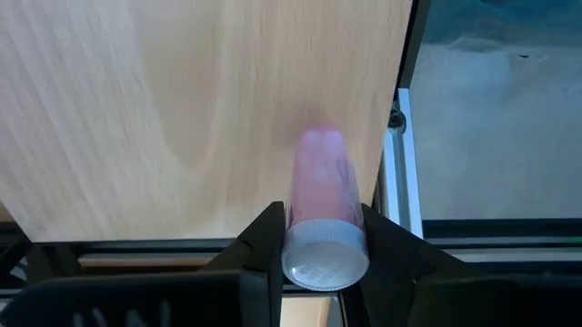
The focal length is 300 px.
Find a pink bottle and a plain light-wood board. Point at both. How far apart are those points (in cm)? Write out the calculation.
Pink bottle: pixel (324, 258), depth ≈ 8.0 cm
Plain light-wood board: pixel (165, 94), depth ≈ 12.4 cm
Offset across the image ≈ 8.4 cm
Depth offset = 12.4 − 8.0 = 4.4 cm
Total distance = √(offset across the image² + depth offset²) = √(8.4² + 4.4²) = 9.5 cm
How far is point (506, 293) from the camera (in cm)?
3.5
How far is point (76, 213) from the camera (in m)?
0.162
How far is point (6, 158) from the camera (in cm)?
14.0
